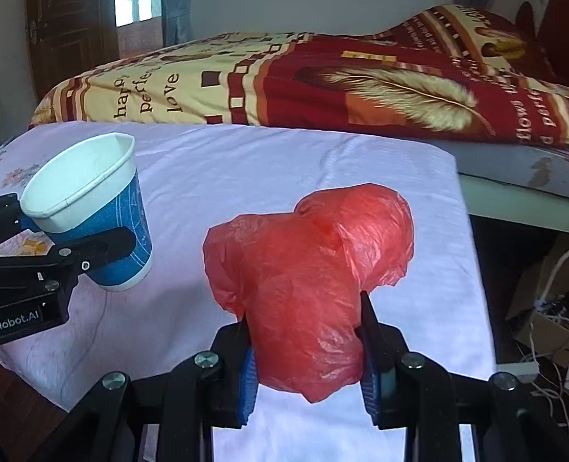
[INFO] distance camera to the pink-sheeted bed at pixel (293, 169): 43.9 cm
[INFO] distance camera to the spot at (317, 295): 8.4 cm
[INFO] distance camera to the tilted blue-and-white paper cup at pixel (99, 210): 14.1 cm
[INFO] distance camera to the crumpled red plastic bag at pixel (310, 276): 8.8 cm
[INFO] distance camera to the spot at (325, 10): 159.0 cm
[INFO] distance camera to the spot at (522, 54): 86.4 cm
